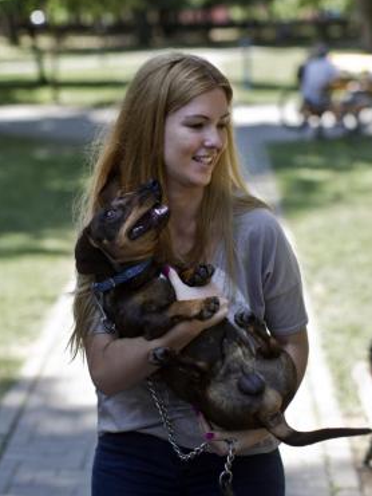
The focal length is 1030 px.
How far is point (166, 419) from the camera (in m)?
2.674
